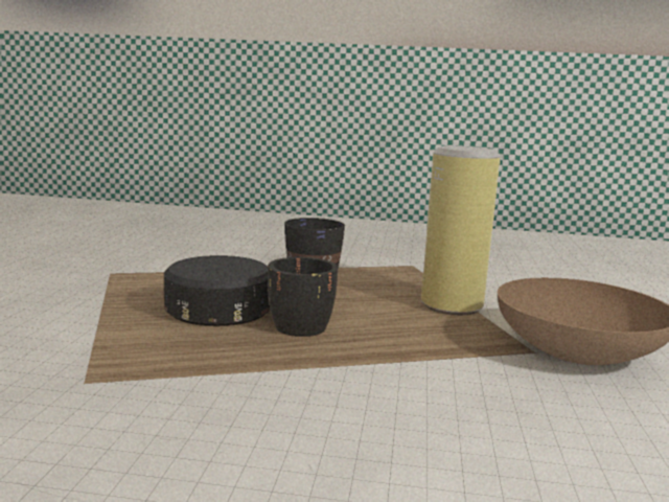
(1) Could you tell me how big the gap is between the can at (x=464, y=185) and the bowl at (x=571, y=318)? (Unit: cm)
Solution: 2.9 cm.
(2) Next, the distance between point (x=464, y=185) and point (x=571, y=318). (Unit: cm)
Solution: 13.3 cm.
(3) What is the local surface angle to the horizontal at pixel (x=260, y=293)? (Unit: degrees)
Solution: 90°.
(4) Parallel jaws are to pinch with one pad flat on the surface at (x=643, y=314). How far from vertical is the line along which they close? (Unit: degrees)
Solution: 59°.
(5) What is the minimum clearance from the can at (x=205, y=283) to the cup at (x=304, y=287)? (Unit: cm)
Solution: 0.7 cm.
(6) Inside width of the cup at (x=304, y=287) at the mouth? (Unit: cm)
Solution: 4.4 cm.
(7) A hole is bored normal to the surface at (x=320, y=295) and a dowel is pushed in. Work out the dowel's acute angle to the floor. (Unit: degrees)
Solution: 3°.
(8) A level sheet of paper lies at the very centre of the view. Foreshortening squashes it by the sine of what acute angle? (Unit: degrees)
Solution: 14°.
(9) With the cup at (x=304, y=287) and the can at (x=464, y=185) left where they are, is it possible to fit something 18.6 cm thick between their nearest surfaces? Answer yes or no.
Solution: No.
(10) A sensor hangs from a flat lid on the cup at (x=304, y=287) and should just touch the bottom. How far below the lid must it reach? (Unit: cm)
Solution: 4.2 cm.
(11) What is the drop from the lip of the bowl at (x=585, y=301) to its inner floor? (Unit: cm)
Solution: 3.1 cm.
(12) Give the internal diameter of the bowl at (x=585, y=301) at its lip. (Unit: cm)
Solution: 11.8 cm.
